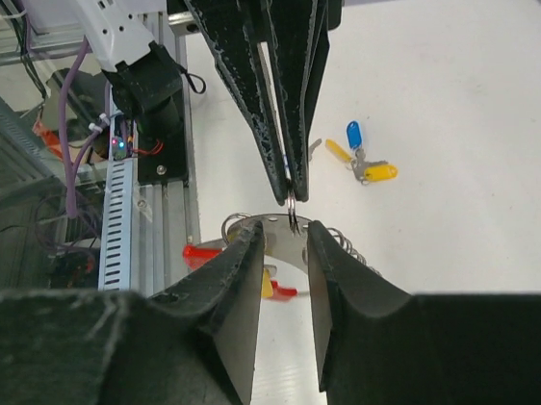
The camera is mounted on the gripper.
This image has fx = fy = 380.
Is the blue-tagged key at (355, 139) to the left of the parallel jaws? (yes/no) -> no
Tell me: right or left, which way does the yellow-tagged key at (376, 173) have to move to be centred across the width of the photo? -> left
